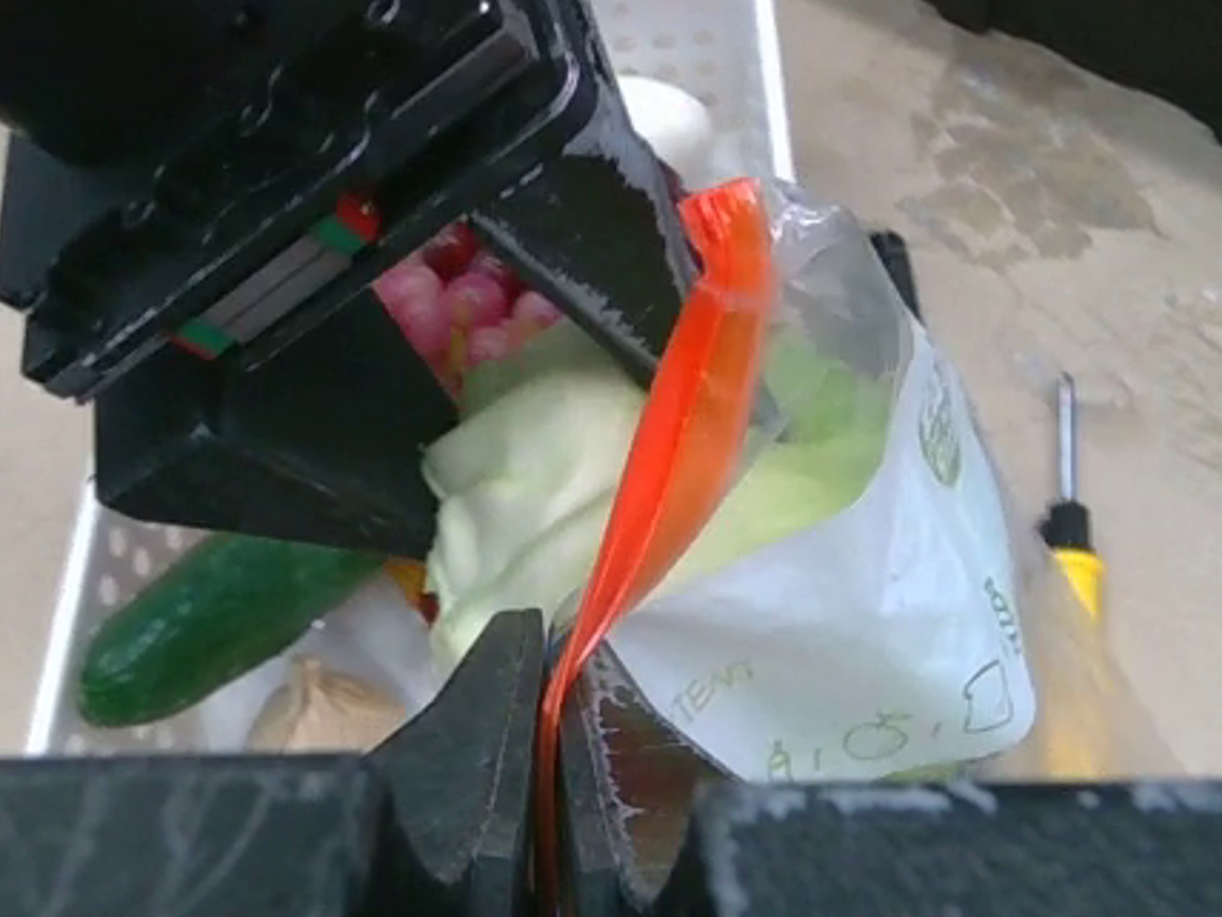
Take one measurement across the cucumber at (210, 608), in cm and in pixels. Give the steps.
Actual size ≈ 3.6 cm
Edges: (175, 566), (257, 665)
Size in the image = √((257 - 175)² + (665 - 566)²) = 129 px
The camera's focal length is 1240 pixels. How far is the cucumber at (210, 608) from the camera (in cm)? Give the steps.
Depth = focal length × actual size / size in the image = 1240 × 3.6 / 129 = 34.6 cm
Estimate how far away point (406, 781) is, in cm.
8.5
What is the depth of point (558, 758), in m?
0.094
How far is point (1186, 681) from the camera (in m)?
0.367
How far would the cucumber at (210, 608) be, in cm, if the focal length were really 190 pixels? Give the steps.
Depth = focal length × actual size / size in the image = 190 × 3.6 / 129 = 5.3 cm
